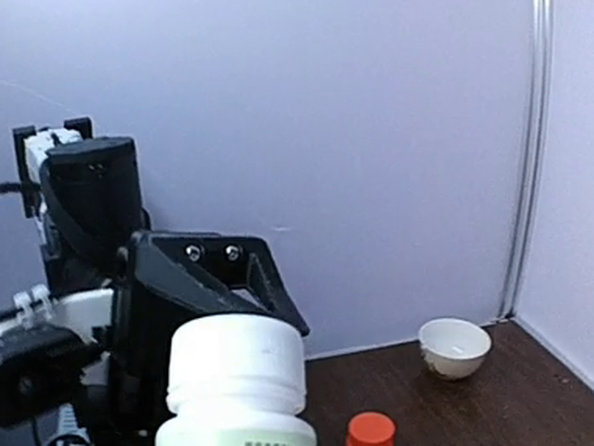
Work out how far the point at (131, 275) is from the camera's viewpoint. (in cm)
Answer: 23.0 cm
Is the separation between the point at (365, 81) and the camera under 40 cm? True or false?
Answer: false
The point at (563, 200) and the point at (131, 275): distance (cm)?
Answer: 84.9 cm
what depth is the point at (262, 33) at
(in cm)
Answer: 72.0 cm
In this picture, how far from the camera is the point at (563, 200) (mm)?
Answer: 870 mm
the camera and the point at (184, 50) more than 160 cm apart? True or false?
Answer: false
